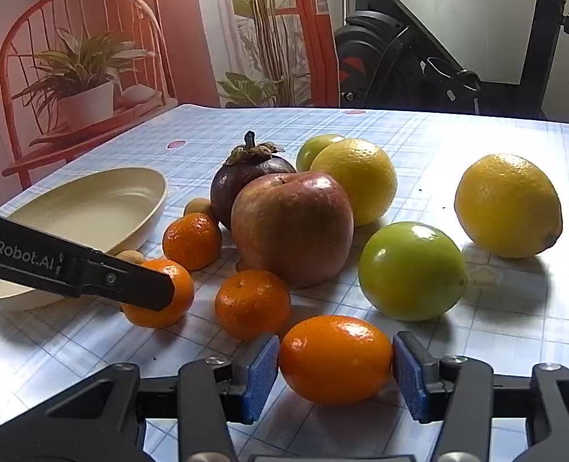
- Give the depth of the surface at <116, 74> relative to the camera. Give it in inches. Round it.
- Roughly 35 in.
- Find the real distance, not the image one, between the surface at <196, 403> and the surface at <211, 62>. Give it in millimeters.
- Roughly 1063 mm.
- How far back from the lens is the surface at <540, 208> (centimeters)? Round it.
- Roughly 19 cm.
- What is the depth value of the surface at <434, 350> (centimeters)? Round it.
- Roughly 18 cm.
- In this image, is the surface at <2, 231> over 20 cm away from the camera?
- No.
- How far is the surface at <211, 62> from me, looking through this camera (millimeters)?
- Roughly 1020 mm.
